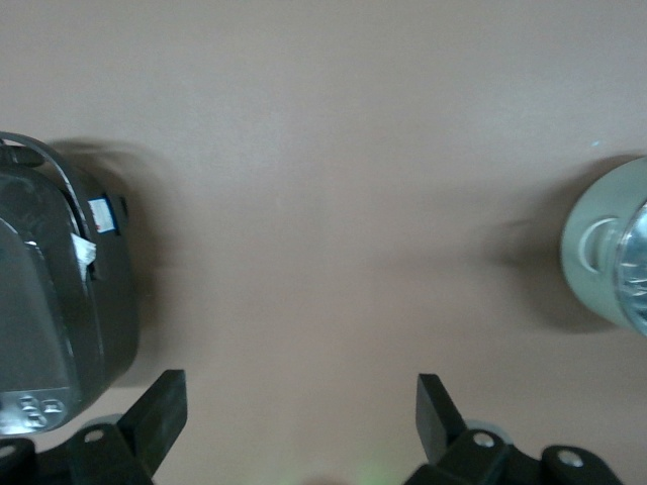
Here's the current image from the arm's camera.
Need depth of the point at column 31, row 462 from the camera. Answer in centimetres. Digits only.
9.9

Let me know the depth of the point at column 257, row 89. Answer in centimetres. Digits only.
56.9

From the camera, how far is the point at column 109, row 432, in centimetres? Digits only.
10.6

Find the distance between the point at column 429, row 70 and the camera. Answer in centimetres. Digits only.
55.3

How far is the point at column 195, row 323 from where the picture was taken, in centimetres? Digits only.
64.5

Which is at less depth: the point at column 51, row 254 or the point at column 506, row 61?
point at column 51, row 254

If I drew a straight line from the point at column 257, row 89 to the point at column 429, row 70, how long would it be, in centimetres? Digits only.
24.8

